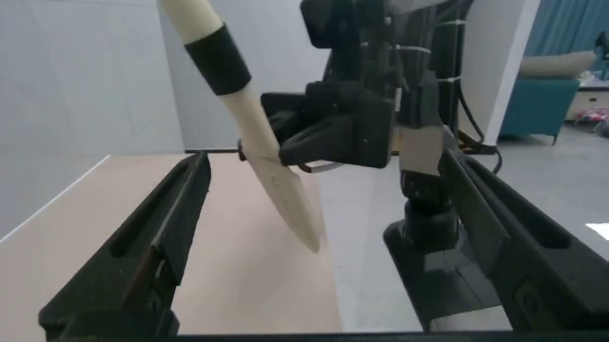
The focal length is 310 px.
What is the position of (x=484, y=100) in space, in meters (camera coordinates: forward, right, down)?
(2.514, 1.512, -0.620)

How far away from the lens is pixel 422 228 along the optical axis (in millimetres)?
486

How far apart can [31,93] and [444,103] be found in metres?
0.764

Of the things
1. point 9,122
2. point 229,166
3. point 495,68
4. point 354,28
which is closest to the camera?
point 354,28

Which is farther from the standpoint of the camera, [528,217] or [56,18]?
[56,18]

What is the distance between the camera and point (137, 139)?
3.527 feet

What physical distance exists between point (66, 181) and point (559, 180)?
3.025 metres

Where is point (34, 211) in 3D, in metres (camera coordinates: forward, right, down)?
(0.603, -0.534, 0.073)

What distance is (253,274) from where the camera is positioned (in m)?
0.465

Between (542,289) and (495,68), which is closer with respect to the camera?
(542,289)

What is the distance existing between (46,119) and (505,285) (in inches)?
33.18

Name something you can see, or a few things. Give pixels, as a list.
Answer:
- knife (266,161)

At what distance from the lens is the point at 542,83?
2.543m

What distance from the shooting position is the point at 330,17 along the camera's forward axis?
0.806ft

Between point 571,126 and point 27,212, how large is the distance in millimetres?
4801

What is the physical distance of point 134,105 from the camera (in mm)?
1042

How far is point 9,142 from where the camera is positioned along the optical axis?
1.845 ft

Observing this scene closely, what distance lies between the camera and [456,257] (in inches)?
18.77
